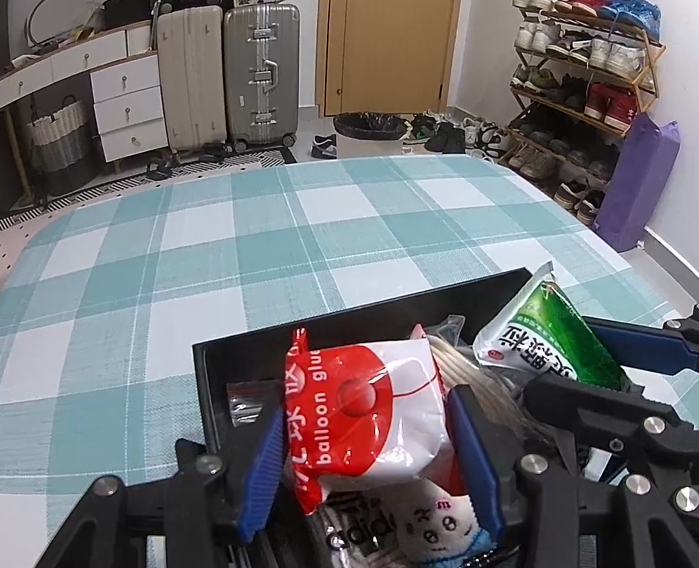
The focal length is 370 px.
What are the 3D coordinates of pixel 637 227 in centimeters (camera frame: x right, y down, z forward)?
(114.0, -24.2, 111.4)

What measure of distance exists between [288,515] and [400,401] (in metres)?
0.078

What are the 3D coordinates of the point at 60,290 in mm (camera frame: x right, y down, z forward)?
(-276, 3, 268)

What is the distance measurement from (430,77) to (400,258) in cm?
237.0

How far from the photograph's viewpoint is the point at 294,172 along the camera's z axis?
17.75 inches

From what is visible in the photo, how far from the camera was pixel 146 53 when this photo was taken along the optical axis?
1213 mm

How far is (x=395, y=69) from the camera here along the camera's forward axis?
2.077m

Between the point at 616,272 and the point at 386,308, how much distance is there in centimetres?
31.4

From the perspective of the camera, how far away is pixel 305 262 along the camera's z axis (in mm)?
308

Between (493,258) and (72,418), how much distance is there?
367 mm

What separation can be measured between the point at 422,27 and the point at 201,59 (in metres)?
1.422

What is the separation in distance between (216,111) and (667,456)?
183.8 centimetres

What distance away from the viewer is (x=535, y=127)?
56.26 inches

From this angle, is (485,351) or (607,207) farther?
(607,207)

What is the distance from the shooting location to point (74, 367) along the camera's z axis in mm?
207

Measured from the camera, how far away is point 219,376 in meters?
0.152

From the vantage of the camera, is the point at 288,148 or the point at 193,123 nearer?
the point at 193,123

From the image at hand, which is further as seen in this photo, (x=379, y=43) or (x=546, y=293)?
(x=379, y=43)

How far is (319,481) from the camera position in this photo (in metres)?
0.096

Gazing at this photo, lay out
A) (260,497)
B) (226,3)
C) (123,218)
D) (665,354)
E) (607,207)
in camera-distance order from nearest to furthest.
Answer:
1. (260,497)
2. (665,354)
3. (123,218)
4. (607,207)
5. (226,3)

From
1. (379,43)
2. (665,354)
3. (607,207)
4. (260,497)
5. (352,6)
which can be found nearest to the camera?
(260,497)

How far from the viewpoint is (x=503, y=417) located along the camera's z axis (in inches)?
4.60

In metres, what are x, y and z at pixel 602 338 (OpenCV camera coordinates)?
(0.106, 0.022, 0.127)
